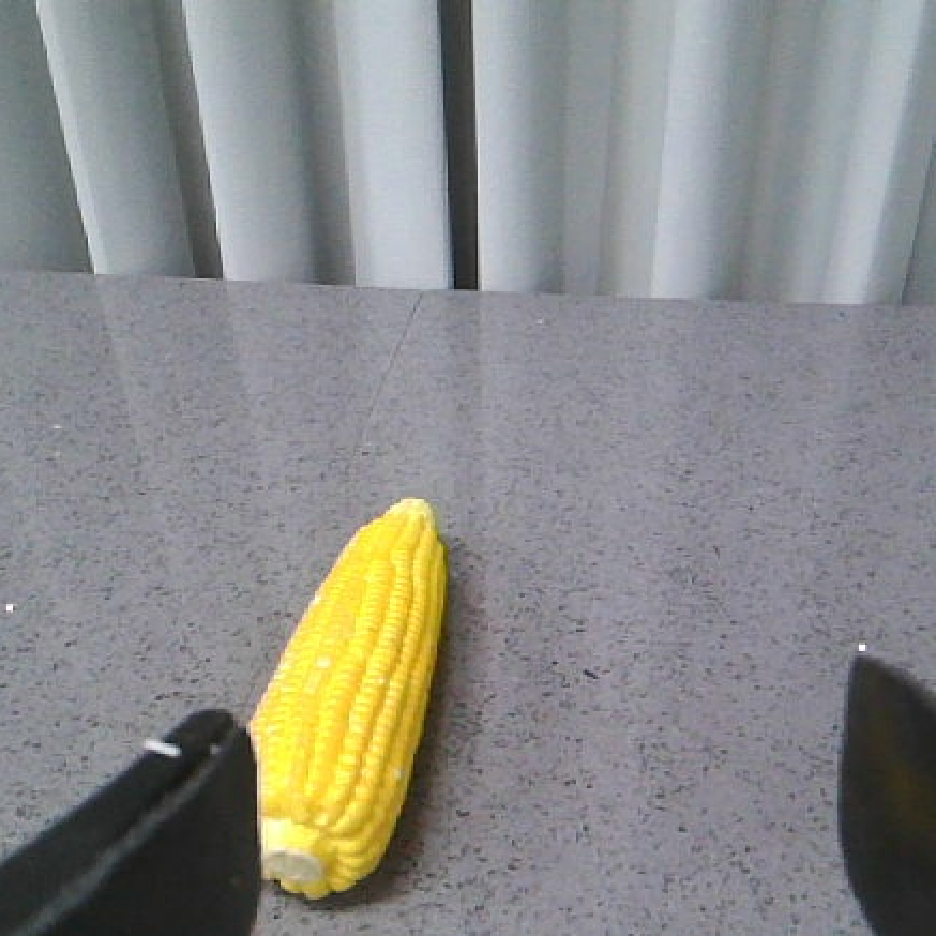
Sideways distance, fingertips to the corn in centimetres? Format: JSON Count right as positive. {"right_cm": -6.2}
Compute the distance along the gripper's forward axis from the finger tips to the corn. In centimetres, please. Format: JSON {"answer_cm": 17.2}
